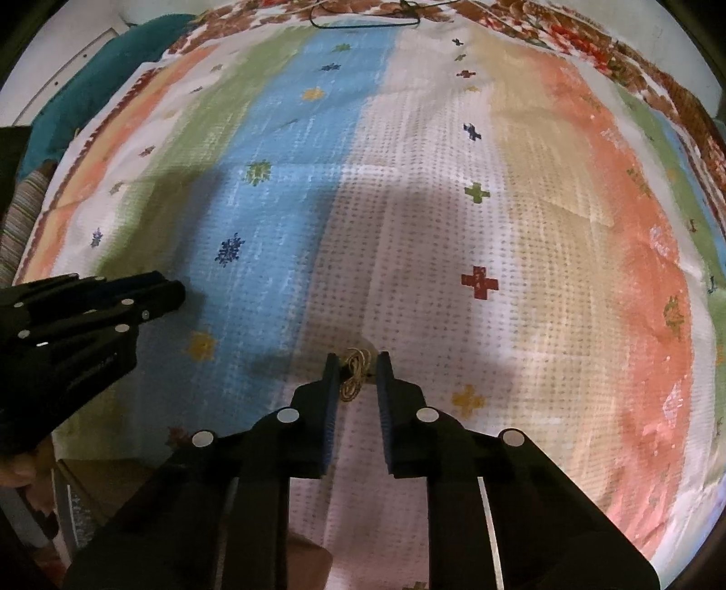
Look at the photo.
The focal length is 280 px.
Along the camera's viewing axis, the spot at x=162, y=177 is 18.5 centimetres out.
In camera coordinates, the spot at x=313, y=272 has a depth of 14.0 centimetres.
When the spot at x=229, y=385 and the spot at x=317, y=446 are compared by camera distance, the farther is the spot at x=229, y=385.
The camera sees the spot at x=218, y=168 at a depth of 17.6 centimetres.
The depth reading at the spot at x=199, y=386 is 12.6 centimetres.
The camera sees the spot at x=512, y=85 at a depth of 19.4 centimetres.
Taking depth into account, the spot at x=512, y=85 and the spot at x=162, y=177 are 35.1 centimetres apart.
